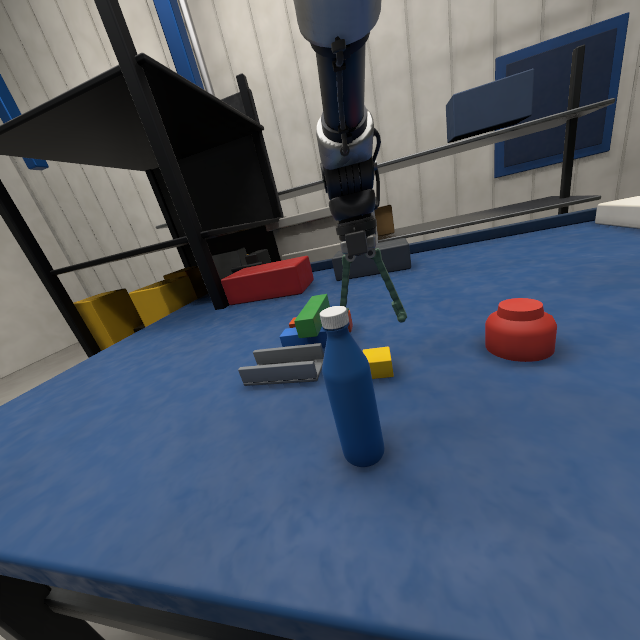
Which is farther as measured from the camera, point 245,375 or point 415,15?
point 415,15

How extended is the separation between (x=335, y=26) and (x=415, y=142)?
4.107m

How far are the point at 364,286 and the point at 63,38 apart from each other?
243.85 inches

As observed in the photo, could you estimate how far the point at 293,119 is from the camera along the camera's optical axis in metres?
3.718

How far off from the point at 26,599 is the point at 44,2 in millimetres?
6759

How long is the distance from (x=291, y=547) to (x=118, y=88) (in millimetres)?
1690

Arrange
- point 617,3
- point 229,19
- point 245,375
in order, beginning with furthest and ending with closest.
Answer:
1. point 229,19
2. point 617,3
3. point 245,375

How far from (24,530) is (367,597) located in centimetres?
50.2

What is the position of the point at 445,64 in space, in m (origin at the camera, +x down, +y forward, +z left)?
(-3.017, 3.179, -1.482)

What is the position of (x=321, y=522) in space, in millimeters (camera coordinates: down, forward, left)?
(235, 312, -2)

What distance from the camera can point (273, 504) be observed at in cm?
34.5

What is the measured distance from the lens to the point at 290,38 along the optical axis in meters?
3.376

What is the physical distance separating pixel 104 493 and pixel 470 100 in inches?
108.29

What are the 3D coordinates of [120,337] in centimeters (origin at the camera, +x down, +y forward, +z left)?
(11.4, 175.7, 130.2)

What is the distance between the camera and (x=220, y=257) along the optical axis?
1.677m

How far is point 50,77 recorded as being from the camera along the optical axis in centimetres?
415.8

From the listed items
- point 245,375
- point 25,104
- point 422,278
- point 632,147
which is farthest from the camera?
point 25,104

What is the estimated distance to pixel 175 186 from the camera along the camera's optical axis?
3.764 ft

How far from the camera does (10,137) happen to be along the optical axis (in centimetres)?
130.0

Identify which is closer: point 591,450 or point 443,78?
point 591,450

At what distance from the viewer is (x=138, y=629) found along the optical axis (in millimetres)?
705

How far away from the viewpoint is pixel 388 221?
2.386m
